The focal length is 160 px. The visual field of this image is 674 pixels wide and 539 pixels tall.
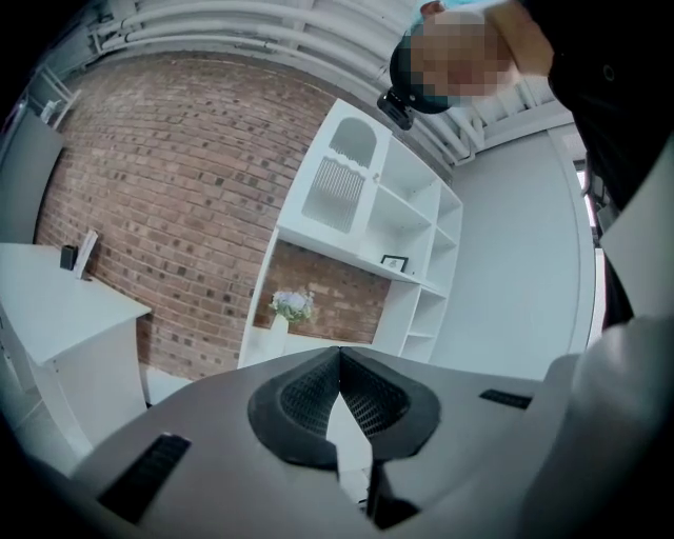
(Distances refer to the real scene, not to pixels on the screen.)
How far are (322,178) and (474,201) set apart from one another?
1343 millimetres

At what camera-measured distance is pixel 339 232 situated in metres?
0.53

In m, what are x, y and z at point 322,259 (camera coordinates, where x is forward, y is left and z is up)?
(0.831, 0.079, 0.042)

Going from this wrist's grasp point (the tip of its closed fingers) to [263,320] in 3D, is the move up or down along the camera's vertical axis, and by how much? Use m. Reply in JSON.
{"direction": "down", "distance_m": 0.209}

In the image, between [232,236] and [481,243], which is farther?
[481,243]

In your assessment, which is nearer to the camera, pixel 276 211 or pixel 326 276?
pixel 276 211

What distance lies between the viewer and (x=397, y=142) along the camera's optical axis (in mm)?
636

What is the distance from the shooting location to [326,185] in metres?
0.51

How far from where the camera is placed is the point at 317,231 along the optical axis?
0.50 metres

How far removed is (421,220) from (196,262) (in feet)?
3.68

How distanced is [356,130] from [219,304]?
99.6cm

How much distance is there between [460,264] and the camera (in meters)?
1.05

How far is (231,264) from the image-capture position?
0.67 m

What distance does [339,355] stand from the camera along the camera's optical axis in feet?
0.33

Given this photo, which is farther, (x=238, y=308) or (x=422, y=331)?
(x=422, y=331)

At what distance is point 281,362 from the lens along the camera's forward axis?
3.34 inches

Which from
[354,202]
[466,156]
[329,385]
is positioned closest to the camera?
[329,385]

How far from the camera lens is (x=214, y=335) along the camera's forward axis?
0.64m

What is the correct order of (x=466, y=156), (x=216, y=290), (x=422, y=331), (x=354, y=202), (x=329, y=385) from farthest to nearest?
(x=466, y=156) → (x=422, y=331) → (x=216, y=290) → (x=354, y=202) → (x=329, y=385)

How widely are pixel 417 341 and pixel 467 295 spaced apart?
0.50m

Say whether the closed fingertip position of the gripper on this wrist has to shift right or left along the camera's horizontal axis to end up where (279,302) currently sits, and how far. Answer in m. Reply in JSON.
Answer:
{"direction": "left", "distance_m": 0.222}

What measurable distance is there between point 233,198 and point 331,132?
0.53 metres

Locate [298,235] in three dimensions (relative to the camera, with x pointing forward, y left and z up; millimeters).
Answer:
(506, 129, 106)

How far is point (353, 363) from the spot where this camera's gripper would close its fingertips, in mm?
20

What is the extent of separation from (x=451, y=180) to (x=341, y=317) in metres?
1.69

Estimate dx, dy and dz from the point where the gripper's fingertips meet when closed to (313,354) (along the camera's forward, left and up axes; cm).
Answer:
(-1.2, 2.4, -0.4)

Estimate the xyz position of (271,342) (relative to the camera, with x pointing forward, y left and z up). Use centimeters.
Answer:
(56.9, 26.4, -29.8)
